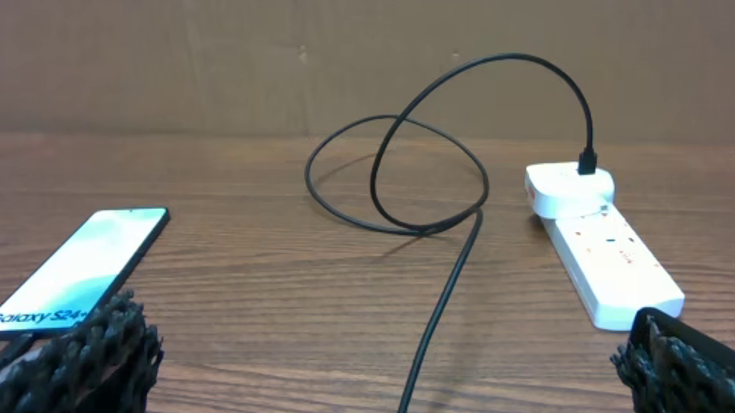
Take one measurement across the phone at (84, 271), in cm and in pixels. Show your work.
True size ≈ 15.0 cm
Edge pixels: (22, 333), (148, 209)
Apparent size = √((148 - 22)² + (333 - 209)²) = 177 px
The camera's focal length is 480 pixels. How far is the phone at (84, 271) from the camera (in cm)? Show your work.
Depth = focal length × true size / apparent size = 480 × 15.0 / 177 = 40.7 cm
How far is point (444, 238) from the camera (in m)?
0.432
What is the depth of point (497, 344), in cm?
32.0
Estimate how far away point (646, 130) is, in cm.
60.9
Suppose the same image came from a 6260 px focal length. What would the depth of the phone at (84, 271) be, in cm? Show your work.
Depth = focal length × true size / apparent size = 6260 × 15.0 / 177 = 530.5 cm
